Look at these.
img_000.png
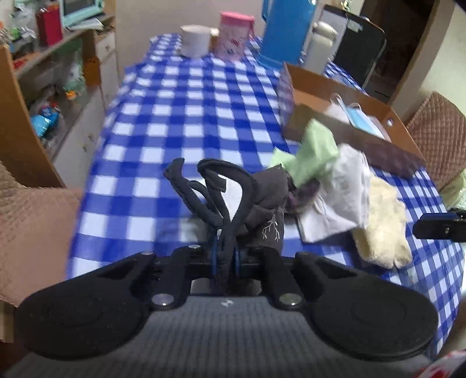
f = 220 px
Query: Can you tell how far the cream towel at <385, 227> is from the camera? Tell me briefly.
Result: Estimated at 8.6 inches.
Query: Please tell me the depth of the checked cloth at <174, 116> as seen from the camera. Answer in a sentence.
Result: Its depth is about 13.3 inches.
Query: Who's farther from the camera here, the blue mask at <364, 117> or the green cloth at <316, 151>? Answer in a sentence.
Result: That's the blue mask.
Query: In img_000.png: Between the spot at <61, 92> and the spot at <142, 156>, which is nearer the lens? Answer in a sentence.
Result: The spot at <142, 156> is closer to the camera.
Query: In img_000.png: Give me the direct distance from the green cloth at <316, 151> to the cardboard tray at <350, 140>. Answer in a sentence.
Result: I get 6.3 inches.
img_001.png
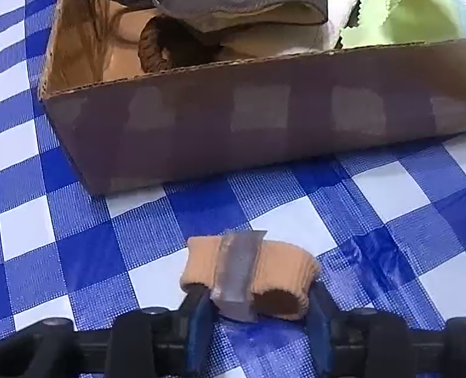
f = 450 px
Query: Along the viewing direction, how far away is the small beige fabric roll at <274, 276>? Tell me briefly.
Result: Close to 5.7 inches.
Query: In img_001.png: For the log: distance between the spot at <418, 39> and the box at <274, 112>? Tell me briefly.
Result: About 3.7 inches.
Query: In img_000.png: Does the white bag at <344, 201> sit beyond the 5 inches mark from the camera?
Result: Yes.
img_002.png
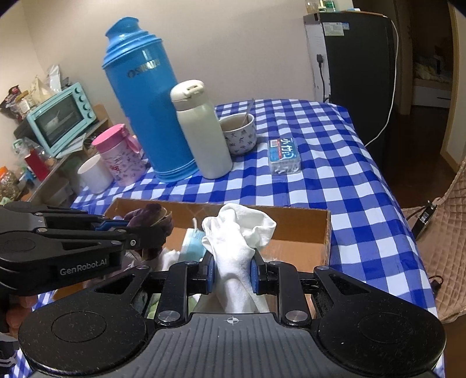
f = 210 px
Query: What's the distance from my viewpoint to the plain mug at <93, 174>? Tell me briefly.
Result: Looks like 19.1 inches.
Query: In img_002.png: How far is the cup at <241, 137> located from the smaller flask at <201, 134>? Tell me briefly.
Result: About 3.6 inches, straight-line.
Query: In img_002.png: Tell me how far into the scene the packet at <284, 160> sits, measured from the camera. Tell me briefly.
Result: 14.3 inches.
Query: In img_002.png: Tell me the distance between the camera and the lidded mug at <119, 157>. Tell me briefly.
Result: Close to 17.9 inches.
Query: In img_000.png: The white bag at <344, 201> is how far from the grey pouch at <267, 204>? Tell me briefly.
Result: Roughly 5.3 inches in a straight line.
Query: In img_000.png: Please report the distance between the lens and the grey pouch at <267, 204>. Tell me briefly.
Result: Depth: 5.6 inches.
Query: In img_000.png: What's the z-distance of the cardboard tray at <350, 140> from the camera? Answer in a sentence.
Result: I'd estimate 12.8 inches.
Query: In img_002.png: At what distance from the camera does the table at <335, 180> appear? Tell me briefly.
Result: Somewhere near 13.1 inches.
